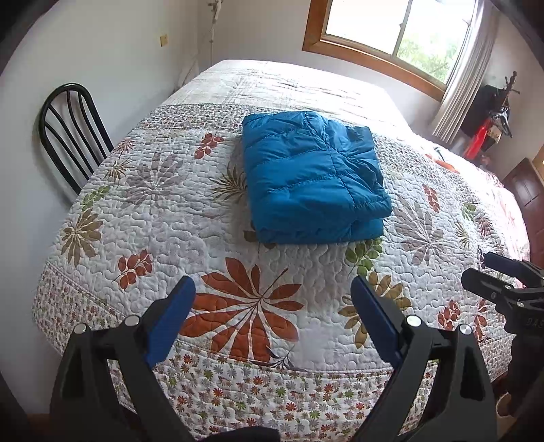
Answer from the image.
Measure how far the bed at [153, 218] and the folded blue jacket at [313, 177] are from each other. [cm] 29 cm
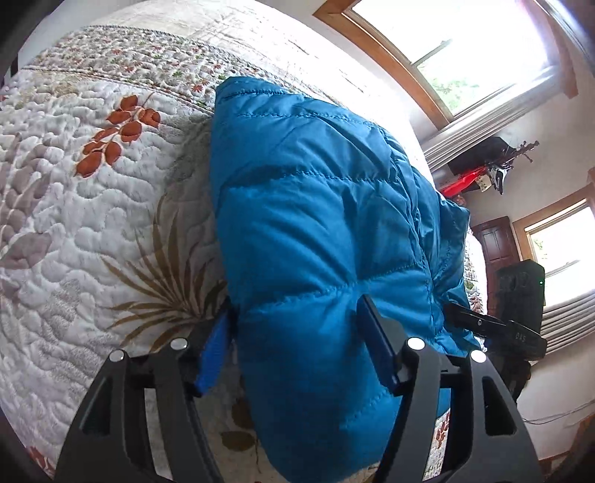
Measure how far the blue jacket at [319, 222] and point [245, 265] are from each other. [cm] 4 cm
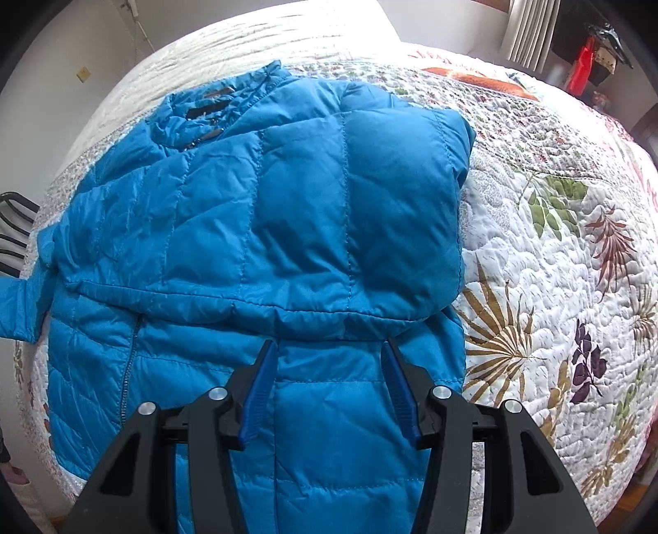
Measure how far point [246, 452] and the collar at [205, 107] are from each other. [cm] 33 cm
